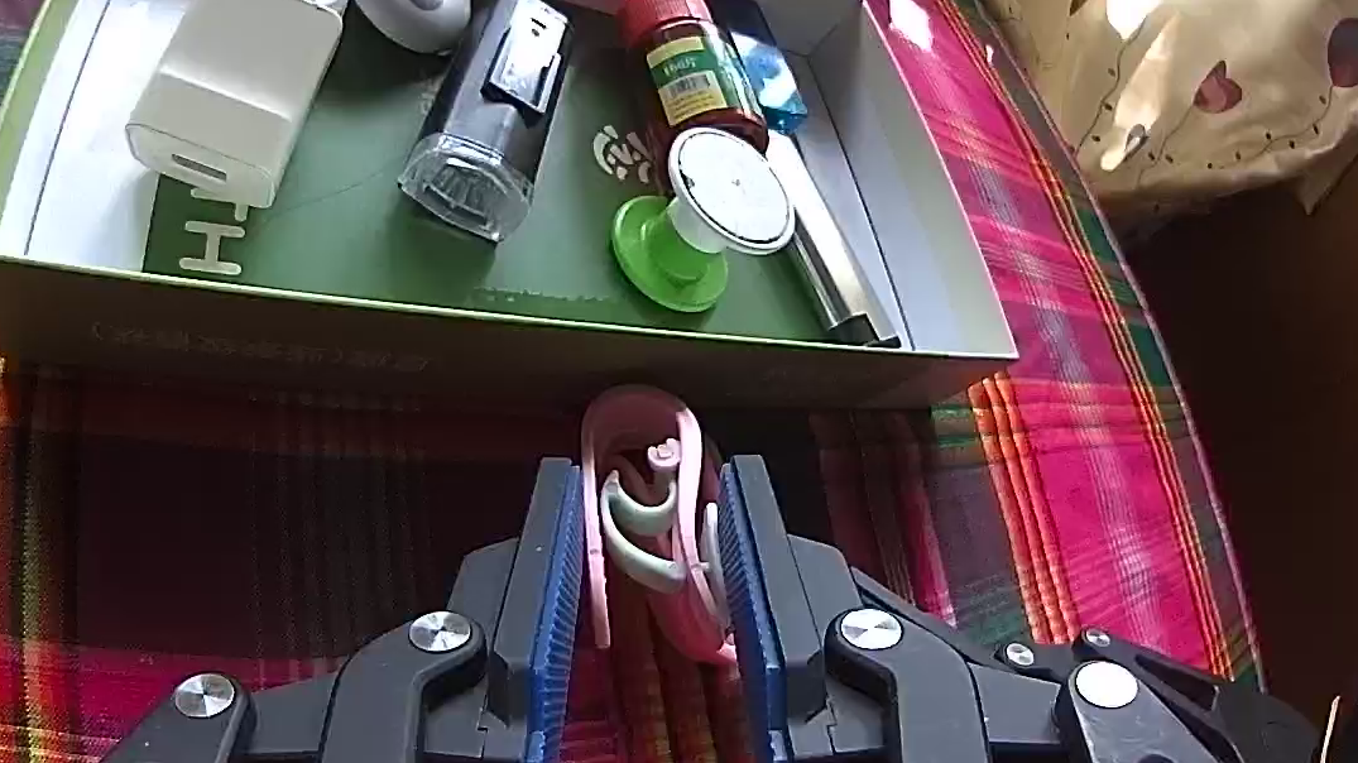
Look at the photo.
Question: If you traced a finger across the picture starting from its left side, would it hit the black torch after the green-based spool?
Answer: no

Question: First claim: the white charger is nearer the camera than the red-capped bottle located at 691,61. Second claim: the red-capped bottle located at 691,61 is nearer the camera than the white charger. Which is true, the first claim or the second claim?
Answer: the first claim

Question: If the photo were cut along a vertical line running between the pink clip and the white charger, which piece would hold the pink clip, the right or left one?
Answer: right

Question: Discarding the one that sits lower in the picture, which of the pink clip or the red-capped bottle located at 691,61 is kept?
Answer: the red-capped bottle

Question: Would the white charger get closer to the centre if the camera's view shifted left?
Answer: yes

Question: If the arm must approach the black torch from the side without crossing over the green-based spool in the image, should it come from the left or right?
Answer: left

